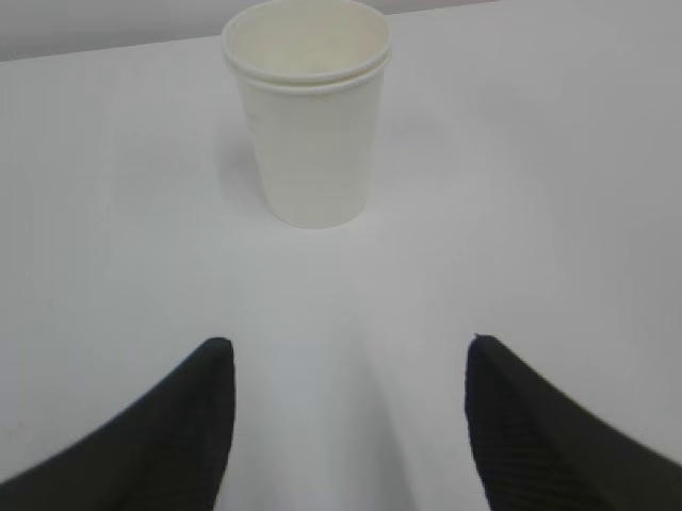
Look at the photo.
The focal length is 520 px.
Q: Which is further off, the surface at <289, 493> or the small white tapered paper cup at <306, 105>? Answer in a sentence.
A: Between the surface at <289, 493> and the small white tapered paper cup at <306, 105>, the one lying at greater depth is the small white tapered paper cup at <306, 105>.
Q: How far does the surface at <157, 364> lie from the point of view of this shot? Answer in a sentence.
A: The distance from the camera to the surface at <157, 364> is 201 millimeters.
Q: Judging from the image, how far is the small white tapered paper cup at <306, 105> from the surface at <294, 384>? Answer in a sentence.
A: Going straight from the small white tapered paper cup at <306, 105> to the surface at <294, 384> covers 105 millimeters.
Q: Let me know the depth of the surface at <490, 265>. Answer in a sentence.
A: Looking through the camera, the surface at <490, 265> is about 236 millimeters away.
